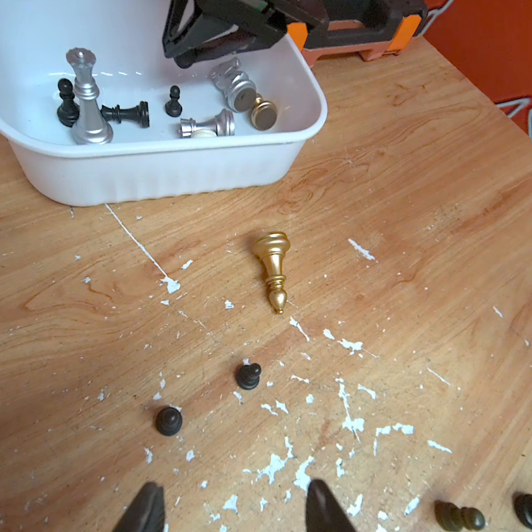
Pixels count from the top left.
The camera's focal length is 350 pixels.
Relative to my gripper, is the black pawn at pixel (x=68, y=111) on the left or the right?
Left.

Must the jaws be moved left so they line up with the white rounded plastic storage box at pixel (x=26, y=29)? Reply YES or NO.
YES.

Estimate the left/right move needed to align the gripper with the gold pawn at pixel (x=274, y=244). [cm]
3.1 centimetres right.

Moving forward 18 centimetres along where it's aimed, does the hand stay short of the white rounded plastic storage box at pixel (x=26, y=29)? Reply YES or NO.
YES.

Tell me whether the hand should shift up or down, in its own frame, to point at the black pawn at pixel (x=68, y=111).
Up.

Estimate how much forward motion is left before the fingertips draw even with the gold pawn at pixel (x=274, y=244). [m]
0.191 metres.

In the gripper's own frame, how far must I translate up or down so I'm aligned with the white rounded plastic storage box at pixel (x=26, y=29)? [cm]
14.0 centimetres up.

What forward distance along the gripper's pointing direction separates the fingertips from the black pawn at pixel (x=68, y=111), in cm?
25.8 centimetres.

